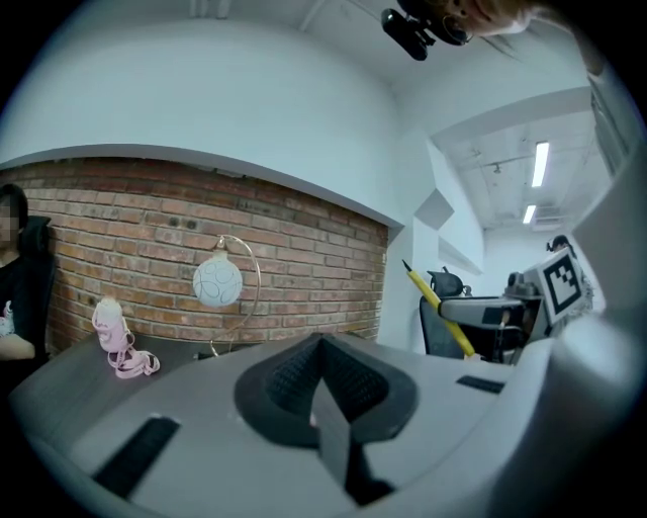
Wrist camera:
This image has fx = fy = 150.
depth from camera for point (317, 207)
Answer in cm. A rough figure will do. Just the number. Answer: 72
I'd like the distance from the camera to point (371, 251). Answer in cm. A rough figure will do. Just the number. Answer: 91
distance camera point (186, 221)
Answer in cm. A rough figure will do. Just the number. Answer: 44
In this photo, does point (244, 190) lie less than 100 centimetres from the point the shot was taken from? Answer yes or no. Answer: yes
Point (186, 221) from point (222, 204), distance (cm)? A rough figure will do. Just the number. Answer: 15
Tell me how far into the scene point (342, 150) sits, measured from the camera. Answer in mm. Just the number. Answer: 638
